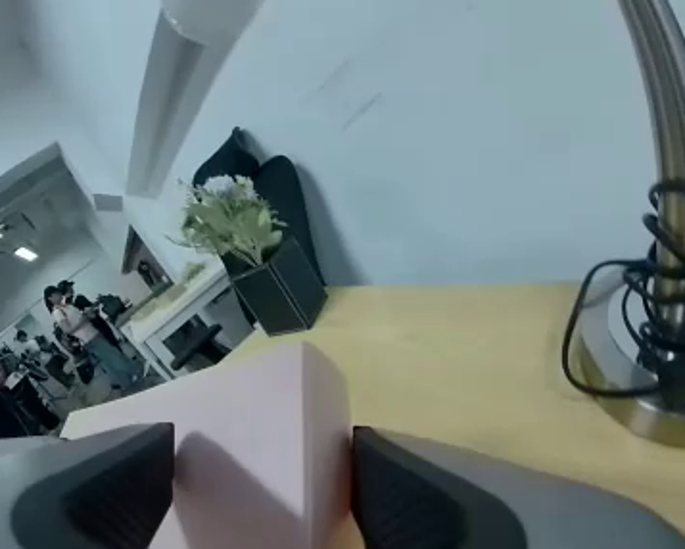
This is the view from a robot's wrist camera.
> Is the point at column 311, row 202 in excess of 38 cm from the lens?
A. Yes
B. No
A
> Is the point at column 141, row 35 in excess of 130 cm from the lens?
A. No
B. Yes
A
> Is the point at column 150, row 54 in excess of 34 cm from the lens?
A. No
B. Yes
B
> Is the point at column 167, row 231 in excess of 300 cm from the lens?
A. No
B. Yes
A
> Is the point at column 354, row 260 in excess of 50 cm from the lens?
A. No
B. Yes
B
